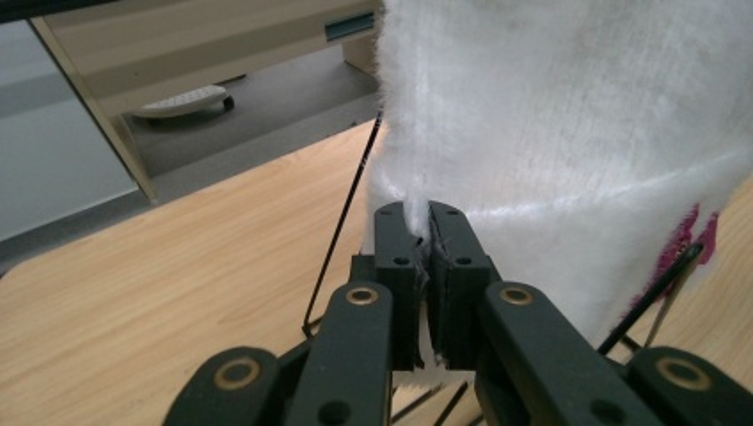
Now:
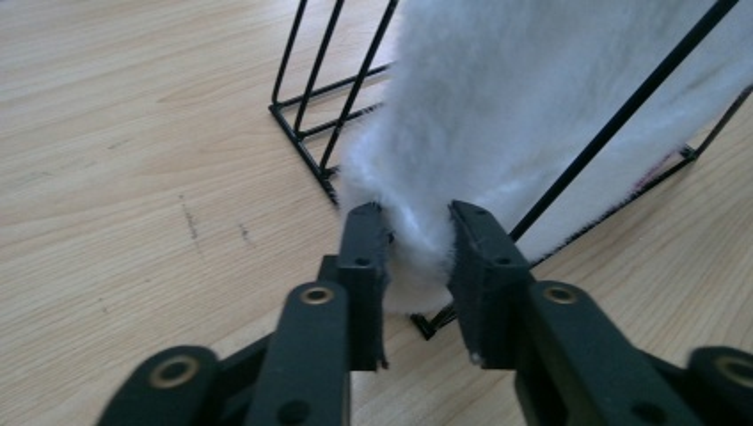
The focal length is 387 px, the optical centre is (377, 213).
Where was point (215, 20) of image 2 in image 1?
[257, 235]
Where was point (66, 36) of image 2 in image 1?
[149, 261]
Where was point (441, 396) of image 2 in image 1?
out of view
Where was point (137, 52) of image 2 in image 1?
[200, 273]
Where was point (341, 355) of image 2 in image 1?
on the gripper
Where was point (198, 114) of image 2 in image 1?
[248, 334]
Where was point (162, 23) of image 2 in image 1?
[217, 242]
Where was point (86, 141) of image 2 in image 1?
[167, 366]
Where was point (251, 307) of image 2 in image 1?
out of view
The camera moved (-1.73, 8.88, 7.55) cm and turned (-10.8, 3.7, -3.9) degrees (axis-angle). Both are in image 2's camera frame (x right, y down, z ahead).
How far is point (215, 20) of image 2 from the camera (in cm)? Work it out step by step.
In image 1: (257, 235)
Lens distortion: small
Without the rotation = (257, 235) rotated by (10.8, -3.7, 3.9) degrees = (229, 152)
Shift in y = 152 − 20 = 132 px
Pixels from centre = 152 − 213 = -61 px
Depth = (focal length × move down − pixels from centre × move ahead) / shift = (387 × 8.88 − (-61) × 7.55) / 132 = (3436.56 − (-460.55)) / 132 = 3897.11 / 132 = 29.5 cm
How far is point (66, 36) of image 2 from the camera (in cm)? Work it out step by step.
In image 1: (149, 261)
Lens distortion: small
Without the rotation = (149, 261) rotated by (10.8, -3.7, 3.9) degrees = (114, 171)
Shift in y = 171 − 36 = 135 px
Pixels from centre = 171 − 213 = -42 px
Depth = (focal length × move down − pixels from centre × move ahead) / shift = (387 × 8.88 − (-42) × 7.55) / 135 = (3436.56 − (-317.1)) / 135 = 3753.66 / 135 = 27.8 cm
